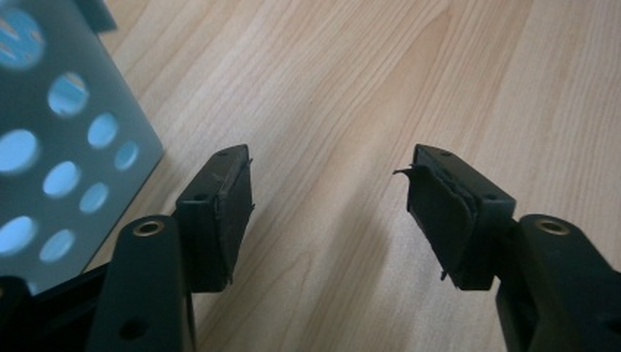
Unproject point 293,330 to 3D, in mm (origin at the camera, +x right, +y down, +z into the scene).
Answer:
(-5, 49, 101)

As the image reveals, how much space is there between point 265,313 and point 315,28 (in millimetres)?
125

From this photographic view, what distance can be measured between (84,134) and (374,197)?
9.2cm

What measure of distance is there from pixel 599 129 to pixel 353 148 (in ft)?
0.381

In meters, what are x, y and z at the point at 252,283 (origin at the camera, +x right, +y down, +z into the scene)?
(-0.019, 0.036, 0.105)

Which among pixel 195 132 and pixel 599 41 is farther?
pixel 599 41

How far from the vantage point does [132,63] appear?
13.3 centimetres

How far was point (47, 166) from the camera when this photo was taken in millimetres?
69

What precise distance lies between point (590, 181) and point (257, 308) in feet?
0.474

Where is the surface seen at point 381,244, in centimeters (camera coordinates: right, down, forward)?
(2.6, 2.5, 11.4)

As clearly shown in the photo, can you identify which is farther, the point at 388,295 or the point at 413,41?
the point at 413,41

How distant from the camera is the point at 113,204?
10.1 centimetres

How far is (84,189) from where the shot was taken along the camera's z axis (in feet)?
0.277

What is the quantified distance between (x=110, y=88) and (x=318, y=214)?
7.4 cm

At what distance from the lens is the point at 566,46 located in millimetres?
163

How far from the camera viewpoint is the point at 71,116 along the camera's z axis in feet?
0.227

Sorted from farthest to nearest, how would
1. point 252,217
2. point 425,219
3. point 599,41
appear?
1. point 599,41
2. point 252,217
3. point 425,219

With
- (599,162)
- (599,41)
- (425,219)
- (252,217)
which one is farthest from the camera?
(599,41)

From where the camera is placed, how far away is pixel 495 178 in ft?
0.423

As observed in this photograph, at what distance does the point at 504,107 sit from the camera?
14.3cm

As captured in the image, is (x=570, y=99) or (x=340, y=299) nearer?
(x=340, y=299)

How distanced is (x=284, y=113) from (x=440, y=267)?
0.273ft

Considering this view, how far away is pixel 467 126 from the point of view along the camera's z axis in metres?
0.137
